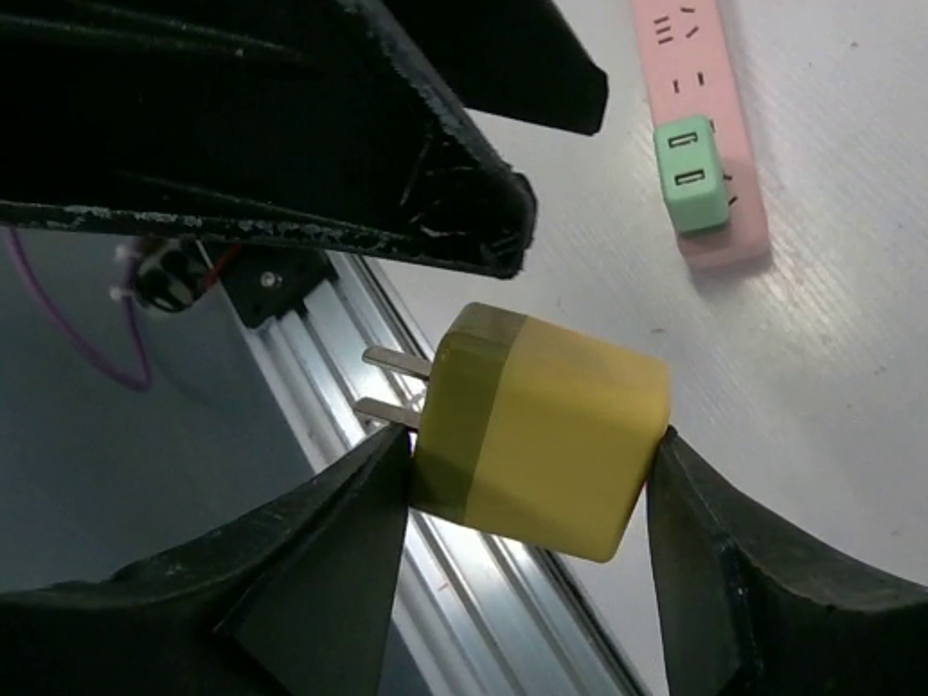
Applying a synthetic depth-of-field filter focused right near the lens, which would lose more detail, the green plug near 695,195 or the yellow plug near 544,416?
Answer:
the green plug
Which of the image's two halves, right or left, should you print if you want the green plug near 695,195 out of the print?
Answer:
left
In a re-render with exponential distance fog, which would show weaker contrast, the yellow plug near 544,416 or the pink power strip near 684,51?
Answer:
the pink power strip
From the camera's view, does putting your hand on the right side of the pink power strip and pushing move the pink power strip toward the yellow plug near 544,416?
Answer:
yes
Viewing this image upside down (turned, not mirrored), which side of the yellow plug near 544,416 is the pink power strip on, left or right?
Answer:
left
Cutting the print down the middle and keeping only the right piece, would you still have most of the green plug near 695,195?
Answer:
yes
